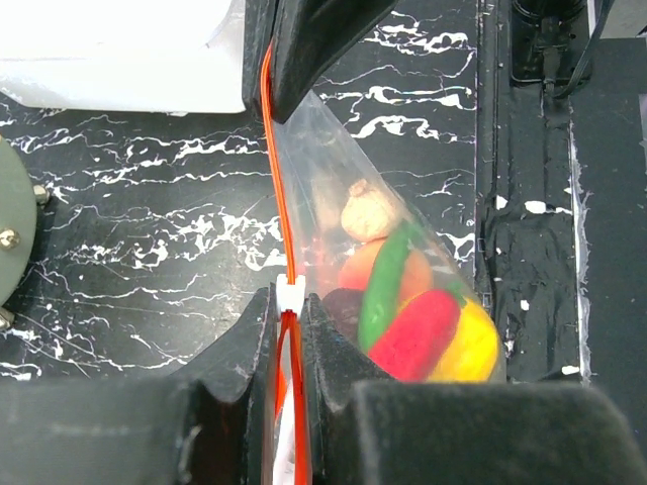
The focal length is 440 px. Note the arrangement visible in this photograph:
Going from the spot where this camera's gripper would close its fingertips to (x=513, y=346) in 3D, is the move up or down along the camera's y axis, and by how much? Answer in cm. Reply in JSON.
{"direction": "down", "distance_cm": 6.4}

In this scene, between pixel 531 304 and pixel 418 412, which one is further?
pixel 531 304

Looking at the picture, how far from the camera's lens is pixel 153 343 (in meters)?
0.424

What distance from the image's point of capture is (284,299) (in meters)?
0.137

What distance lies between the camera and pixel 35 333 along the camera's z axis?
1.502ft

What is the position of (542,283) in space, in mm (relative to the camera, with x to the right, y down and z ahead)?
(181, 34, 372)

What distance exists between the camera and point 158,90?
0.463 meters

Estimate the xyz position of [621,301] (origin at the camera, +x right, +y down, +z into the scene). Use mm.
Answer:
(231, 46, 352)

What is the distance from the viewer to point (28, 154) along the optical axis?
0.559 m

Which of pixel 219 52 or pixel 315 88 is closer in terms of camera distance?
pixel 219 52

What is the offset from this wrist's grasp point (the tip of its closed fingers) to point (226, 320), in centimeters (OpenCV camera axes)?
(-8.2, 5.5, 26.7)

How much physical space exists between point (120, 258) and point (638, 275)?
1.588 ft

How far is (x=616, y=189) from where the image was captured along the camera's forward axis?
15.09 inches

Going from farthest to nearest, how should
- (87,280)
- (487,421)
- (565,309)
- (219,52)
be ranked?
1. (87,280)
2. (219,52)
3. (565,309)
4. (487,421)

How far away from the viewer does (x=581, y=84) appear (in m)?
0.424

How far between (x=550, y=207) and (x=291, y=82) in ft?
1.054

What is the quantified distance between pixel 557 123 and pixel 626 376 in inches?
8.89

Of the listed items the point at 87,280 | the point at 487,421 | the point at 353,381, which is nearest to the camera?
the point at 487,421

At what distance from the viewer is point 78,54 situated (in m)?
0.389

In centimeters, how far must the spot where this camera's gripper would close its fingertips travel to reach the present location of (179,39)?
30.1

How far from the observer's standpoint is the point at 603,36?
0.436 m

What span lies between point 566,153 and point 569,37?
127mm

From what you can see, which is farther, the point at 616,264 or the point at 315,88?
the point at 315,88

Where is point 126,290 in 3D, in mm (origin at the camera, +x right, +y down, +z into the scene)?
(-210, 51, 452)

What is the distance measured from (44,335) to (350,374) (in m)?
0.491

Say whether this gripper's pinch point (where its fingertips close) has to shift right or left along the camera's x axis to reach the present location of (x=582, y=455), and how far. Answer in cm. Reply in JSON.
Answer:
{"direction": "right", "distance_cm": 3.0}

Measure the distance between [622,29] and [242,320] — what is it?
49.7 cm
